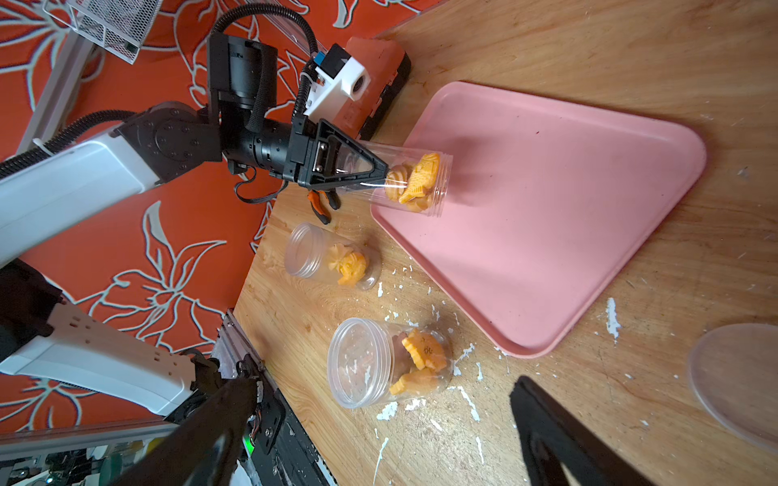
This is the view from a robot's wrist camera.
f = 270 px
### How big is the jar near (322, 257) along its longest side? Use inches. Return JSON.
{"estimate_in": 5.5}

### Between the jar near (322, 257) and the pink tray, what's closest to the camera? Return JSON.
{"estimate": "pink tray"}

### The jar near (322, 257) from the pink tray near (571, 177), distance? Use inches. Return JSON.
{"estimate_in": 10.8}

